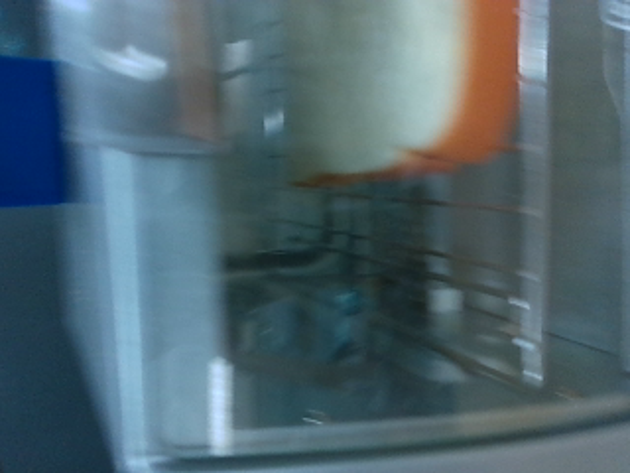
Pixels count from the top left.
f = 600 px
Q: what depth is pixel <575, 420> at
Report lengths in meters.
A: 0.18
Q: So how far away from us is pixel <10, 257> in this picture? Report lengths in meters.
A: 0.52
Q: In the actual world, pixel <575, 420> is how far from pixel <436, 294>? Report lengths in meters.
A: 0.12
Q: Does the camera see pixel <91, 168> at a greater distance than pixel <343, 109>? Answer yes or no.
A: no
